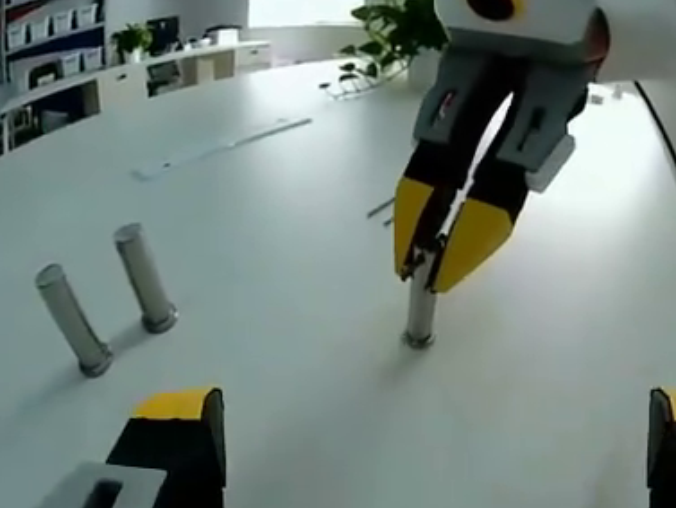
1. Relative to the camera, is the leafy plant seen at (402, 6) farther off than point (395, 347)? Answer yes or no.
Yes
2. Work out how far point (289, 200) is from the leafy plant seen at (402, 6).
Approximately 672 mm
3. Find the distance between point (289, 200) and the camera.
Approximately 359 mm
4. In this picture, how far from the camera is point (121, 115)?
Approximately 746 mm
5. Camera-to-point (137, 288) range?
Approximately 204 mm
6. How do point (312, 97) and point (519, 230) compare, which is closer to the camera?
Point (519, 230)
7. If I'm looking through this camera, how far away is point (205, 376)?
Approximately 193 mm
